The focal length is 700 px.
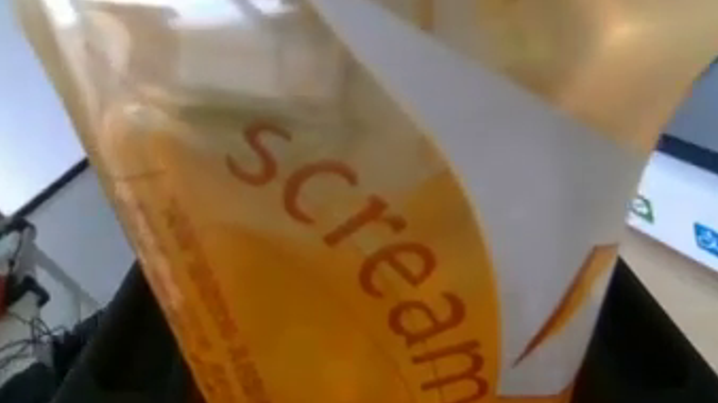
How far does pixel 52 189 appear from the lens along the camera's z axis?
3.035m

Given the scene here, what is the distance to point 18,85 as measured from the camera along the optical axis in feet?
9.162

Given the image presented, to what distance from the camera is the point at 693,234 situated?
0.354 metres

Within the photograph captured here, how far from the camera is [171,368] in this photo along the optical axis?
0.271 feet

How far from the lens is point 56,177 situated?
298.2 centimetres

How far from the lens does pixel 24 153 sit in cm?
289.6

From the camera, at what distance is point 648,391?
0.081m
